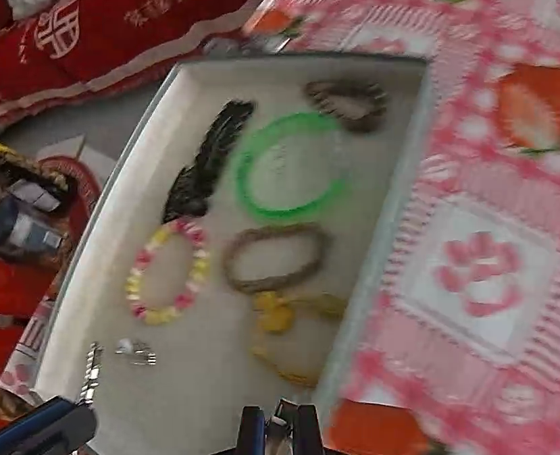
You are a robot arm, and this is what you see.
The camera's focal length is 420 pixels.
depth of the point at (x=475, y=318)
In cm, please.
~18.8 cm.
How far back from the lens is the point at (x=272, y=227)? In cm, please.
~24.9 cm.
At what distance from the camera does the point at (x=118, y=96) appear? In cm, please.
~142.2 cm.
